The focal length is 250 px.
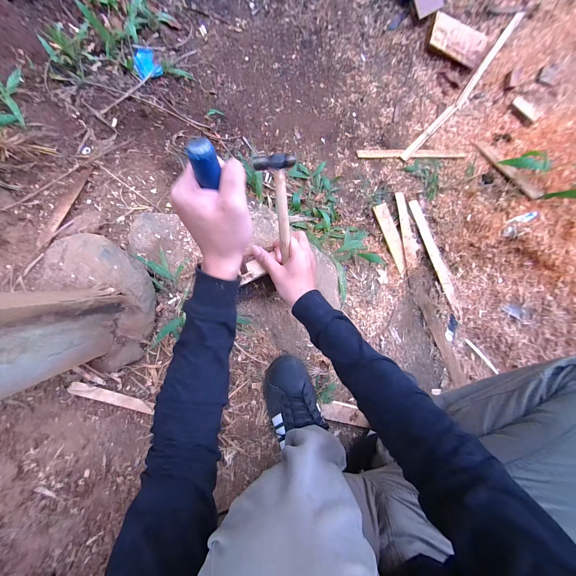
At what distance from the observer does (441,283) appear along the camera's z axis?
763 mm

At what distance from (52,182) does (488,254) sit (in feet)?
3.767

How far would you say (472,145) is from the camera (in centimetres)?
90.7

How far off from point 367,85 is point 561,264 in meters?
0.841

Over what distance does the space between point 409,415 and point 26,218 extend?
0.714 metres

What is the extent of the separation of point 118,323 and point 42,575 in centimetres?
40.3

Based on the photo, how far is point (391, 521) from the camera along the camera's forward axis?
353mm

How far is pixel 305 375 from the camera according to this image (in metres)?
0.496

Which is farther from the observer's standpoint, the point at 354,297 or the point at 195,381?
the point at 354,297

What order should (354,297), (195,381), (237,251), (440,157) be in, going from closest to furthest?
1. (237,251)
2. (195,381)
3. (354,297)
4. (440,157)

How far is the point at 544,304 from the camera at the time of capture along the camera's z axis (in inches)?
27.32

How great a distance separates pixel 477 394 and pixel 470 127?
3.322 feet

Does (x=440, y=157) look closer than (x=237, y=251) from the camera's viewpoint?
No

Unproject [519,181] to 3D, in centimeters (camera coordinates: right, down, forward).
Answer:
(80.3, -37.1, 85.2)

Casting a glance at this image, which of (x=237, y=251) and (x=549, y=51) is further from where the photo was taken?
(x=549, y=51)

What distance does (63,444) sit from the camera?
40.5 centimetres

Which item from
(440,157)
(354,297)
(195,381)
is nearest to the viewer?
(195,381)

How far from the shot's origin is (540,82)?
102.2 centimetres

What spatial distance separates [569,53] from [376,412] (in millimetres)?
1728

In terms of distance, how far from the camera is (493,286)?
2.470ft

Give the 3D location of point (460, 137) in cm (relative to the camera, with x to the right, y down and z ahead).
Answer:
(64.3, -56.1, 91.5)

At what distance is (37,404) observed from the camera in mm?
387

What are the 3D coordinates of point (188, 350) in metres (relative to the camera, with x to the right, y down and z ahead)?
(-0.114, 0.072, 0.280)
